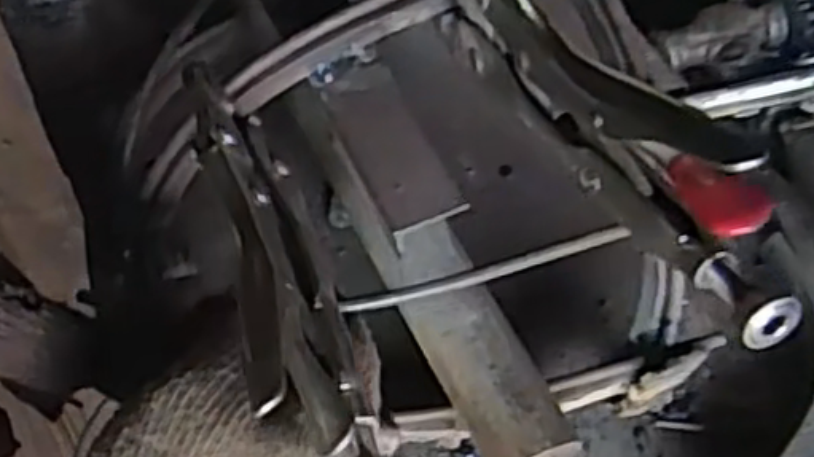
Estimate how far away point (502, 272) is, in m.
0.340
